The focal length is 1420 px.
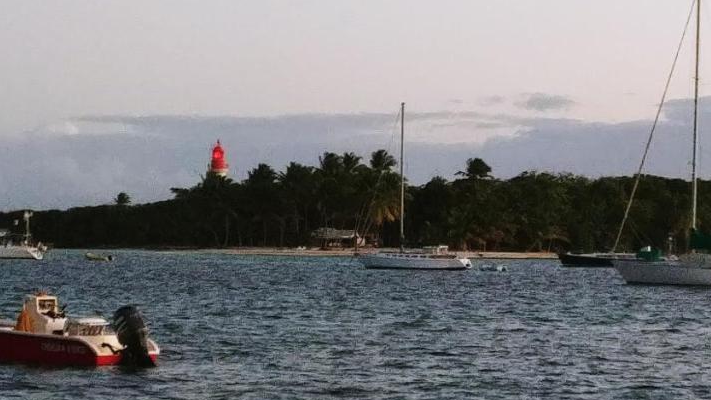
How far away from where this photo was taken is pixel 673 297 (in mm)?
76252

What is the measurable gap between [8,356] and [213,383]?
4515 mm

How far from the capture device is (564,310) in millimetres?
63572

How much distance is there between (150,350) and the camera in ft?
103

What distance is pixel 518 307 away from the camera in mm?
65402

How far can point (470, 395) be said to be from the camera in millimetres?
27637

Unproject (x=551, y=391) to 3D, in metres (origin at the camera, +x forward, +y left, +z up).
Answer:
(28.18, -3.91, -3.82)

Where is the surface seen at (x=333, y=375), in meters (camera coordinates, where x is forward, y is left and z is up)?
(31.93, 0.49, -3.94)

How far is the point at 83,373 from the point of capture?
29692 millimetres

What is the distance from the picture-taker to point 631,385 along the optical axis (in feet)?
98.4

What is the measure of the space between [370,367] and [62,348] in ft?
24.4

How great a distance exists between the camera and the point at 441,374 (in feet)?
105

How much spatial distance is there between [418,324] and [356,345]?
10653 millimetres

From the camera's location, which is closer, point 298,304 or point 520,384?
point 520,384

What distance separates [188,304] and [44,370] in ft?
108

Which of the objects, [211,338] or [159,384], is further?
[211,338]

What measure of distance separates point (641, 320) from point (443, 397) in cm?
3043

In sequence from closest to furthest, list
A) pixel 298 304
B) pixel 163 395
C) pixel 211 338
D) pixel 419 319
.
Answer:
1. pixel 163 395
2. pixel 211 338
3. pixel 419 319
4. pixel 298 304

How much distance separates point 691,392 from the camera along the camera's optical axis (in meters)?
28.8

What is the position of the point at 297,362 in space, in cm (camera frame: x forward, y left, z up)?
(3504, 143, -400)

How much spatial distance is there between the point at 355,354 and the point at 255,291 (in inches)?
1638

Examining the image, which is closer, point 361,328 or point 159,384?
point 159,384

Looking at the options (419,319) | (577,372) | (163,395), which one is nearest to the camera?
(163,395)
